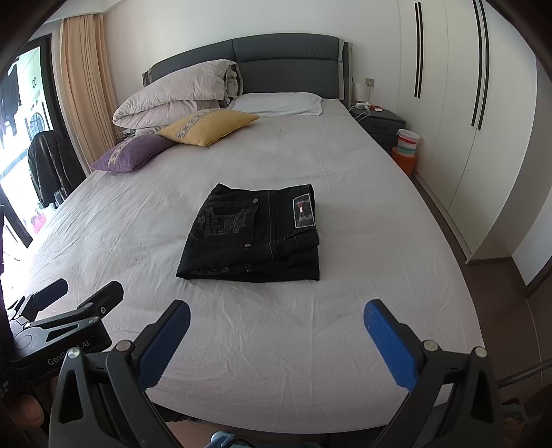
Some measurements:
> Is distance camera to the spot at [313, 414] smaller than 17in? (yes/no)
Yes
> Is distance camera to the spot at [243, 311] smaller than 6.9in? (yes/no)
No
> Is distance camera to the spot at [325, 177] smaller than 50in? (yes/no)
Yes
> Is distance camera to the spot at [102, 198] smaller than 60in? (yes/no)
Yes
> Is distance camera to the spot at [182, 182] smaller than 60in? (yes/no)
Yes
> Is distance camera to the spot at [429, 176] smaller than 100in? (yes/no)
Yes
